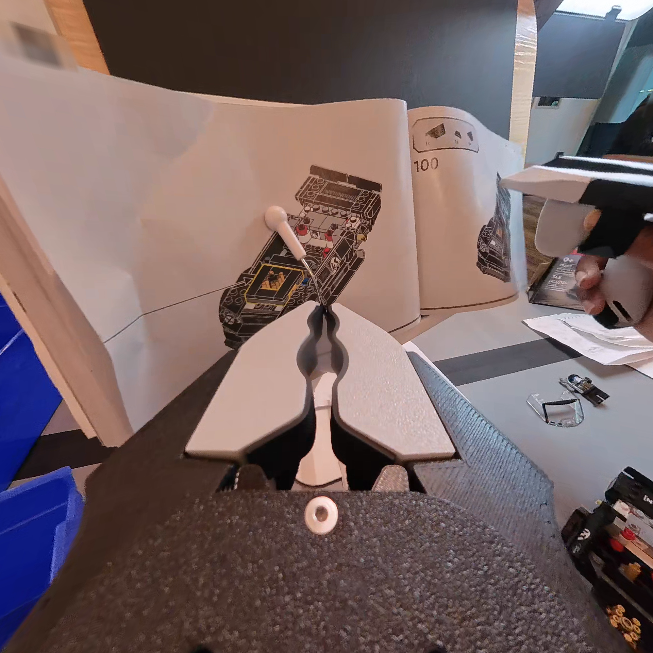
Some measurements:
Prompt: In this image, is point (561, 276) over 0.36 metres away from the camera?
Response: yes

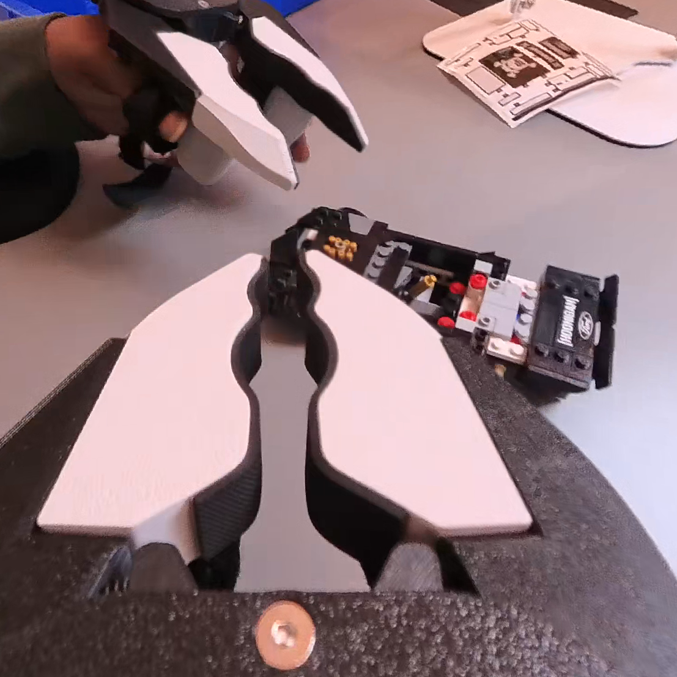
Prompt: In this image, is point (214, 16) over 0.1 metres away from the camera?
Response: yes

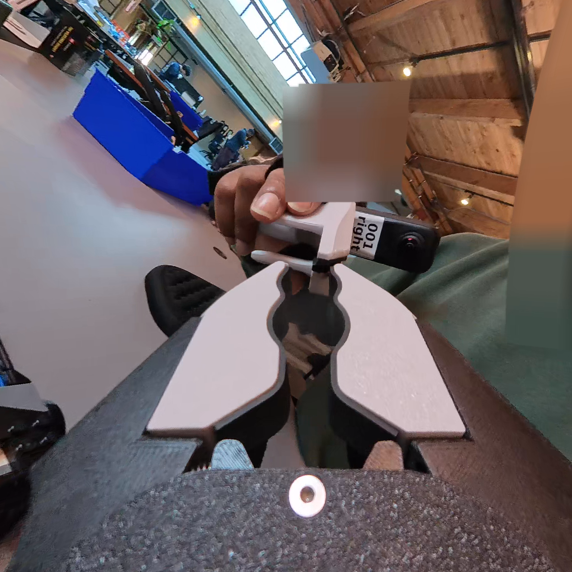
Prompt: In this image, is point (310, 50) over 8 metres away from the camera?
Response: no

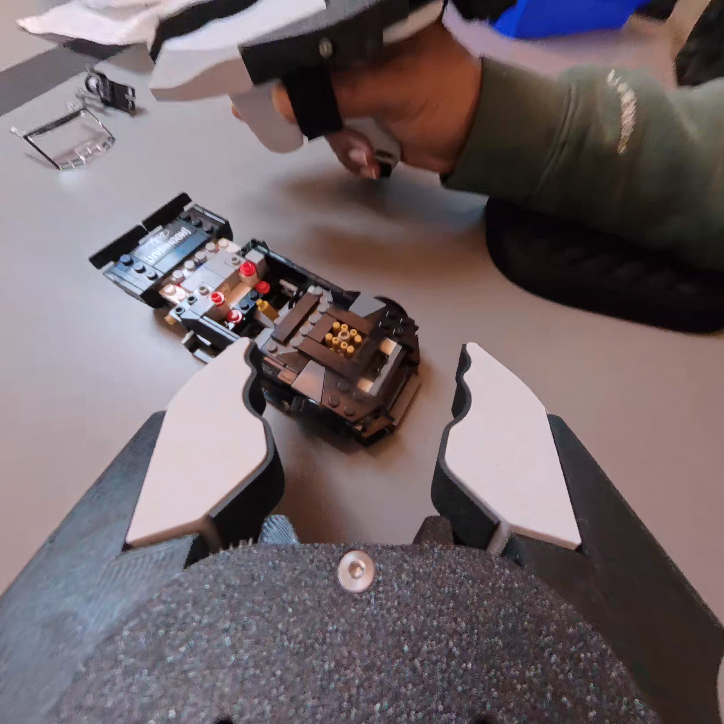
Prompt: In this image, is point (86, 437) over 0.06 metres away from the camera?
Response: yes

